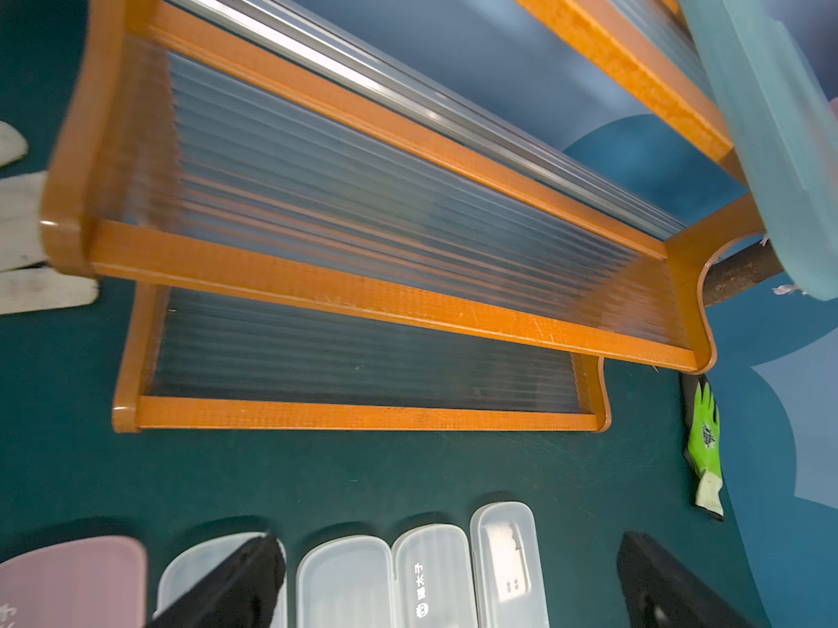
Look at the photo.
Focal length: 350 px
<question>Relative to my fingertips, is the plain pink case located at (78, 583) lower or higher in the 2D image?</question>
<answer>Lower</answer>
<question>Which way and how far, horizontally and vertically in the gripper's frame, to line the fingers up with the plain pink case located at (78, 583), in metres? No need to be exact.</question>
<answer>Left 0.22 m and down 0.12 m</answer>
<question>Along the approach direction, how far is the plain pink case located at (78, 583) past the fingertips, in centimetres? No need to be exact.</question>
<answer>6 cm</answer>
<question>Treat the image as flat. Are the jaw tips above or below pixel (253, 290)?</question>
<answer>Below</answer>
